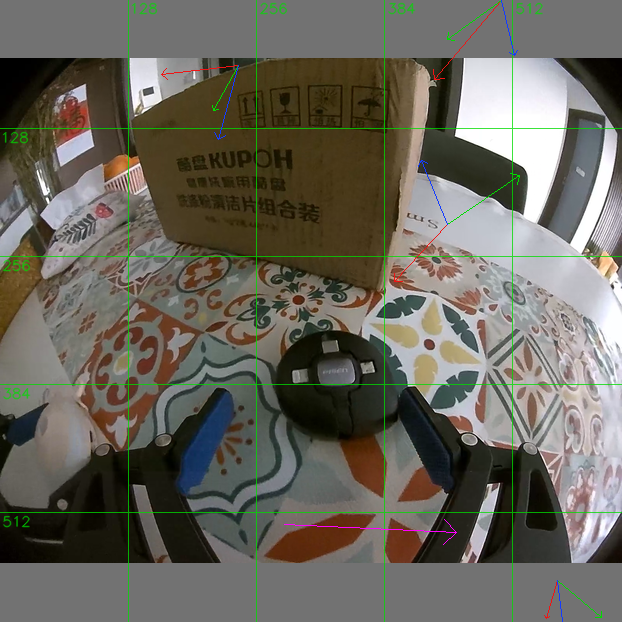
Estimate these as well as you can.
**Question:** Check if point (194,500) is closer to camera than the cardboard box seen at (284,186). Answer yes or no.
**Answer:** yes

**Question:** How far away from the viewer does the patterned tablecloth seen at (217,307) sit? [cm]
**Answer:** 16.0 centimeters

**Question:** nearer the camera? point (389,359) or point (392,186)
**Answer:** point (392,186)

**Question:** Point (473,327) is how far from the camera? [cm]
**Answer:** 14.8 centimeters

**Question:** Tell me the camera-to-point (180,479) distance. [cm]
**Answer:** 5.3 centimeters

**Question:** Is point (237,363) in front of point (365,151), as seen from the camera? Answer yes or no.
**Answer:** no

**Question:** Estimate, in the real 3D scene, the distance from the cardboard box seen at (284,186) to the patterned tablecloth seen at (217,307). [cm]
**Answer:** 9.3 centimeters

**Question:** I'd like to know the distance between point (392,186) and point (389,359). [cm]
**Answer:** 9.6 centimeters

